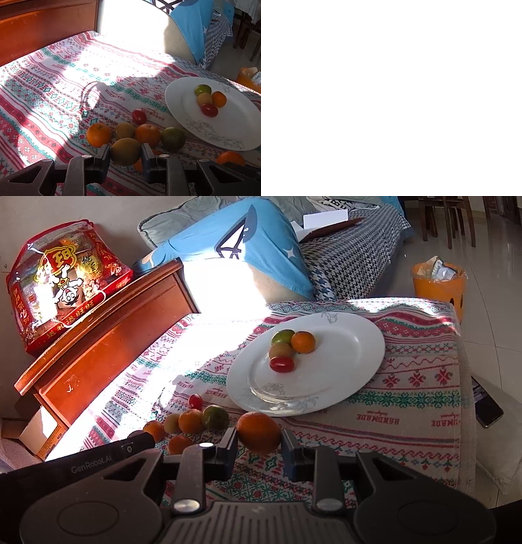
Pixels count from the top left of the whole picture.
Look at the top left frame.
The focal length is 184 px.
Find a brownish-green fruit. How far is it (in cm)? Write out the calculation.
Position in the image: (126, 151)
Opposite edges: (125, 166), (126, 138)
Span in pixels = √((126 - 125)² + (166 - 138)²) = 28 px
Physical span ≈ 2.2 cm
Depth = focal length × physical span / span in pixels = 184 × 2.2 / 28 = 14.5 cm
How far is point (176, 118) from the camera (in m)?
0.26
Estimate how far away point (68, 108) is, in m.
0.27
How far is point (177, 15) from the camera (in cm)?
40.4
